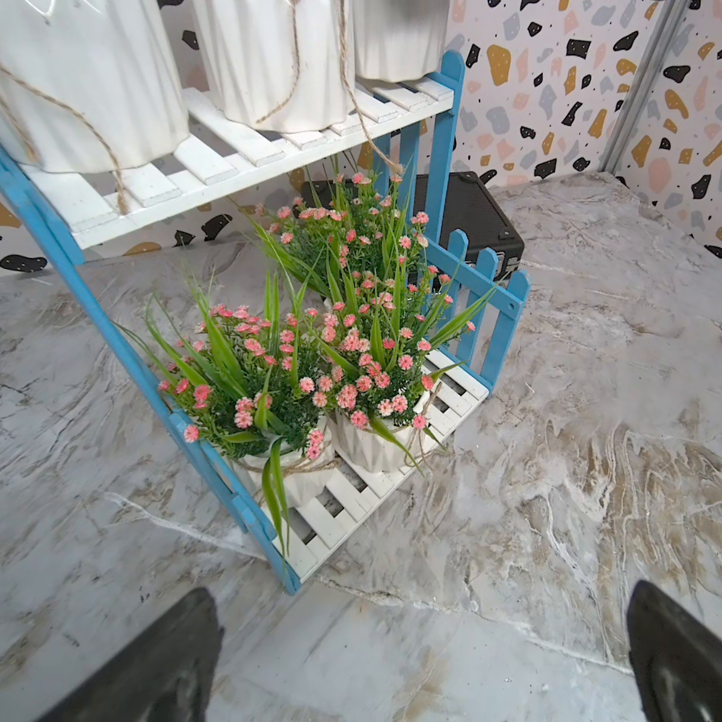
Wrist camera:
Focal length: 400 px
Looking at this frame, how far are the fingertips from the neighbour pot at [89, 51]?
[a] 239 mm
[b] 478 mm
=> a
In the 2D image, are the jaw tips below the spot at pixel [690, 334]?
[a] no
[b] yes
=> b
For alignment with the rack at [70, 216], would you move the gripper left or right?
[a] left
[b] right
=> a
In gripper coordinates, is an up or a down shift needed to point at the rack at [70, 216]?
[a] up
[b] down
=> a
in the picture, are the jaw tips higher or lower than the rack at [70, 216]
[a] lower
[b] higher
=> a
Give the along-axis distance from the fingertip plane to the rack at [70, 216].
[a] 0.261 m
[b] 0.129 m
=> b
